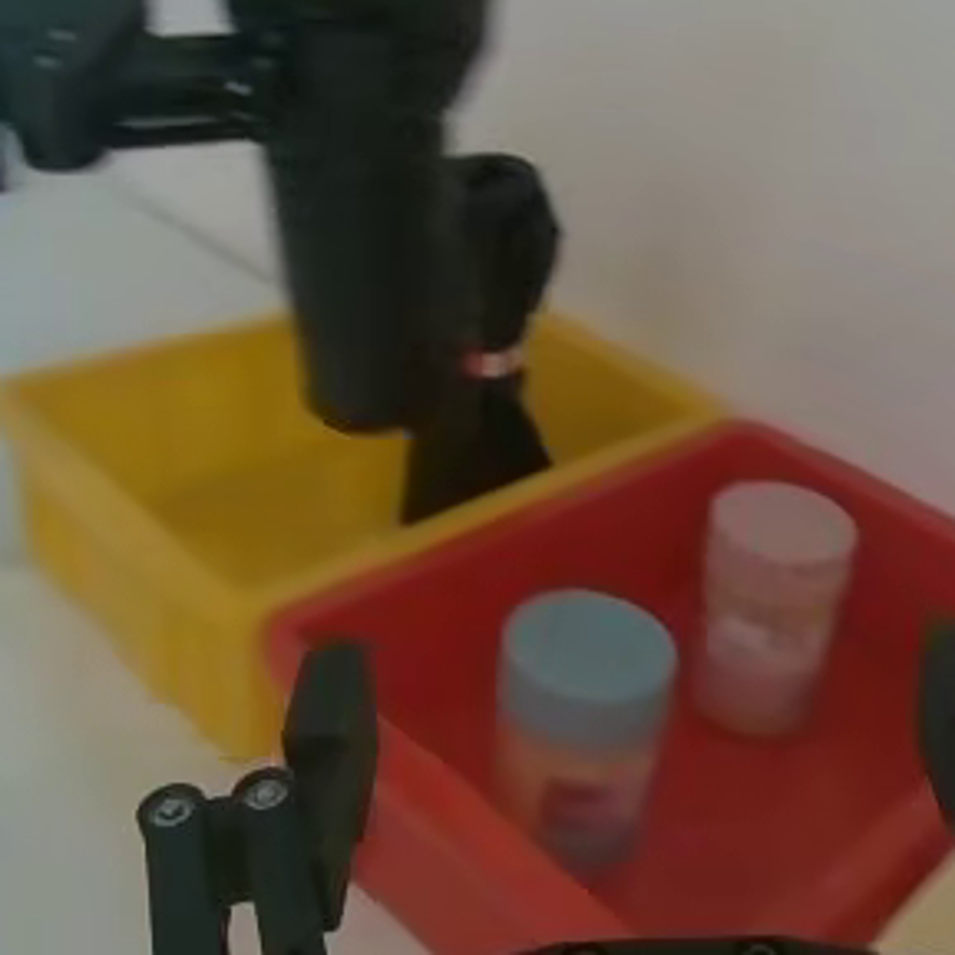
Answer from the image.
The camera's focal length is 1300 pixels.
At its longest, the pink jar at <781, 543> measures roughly 8.9 centimetres.
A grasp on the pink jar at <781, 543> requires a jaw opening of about 4.4 centimetres.
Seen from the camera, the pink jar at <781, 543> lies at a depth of 43.2 centimetres.
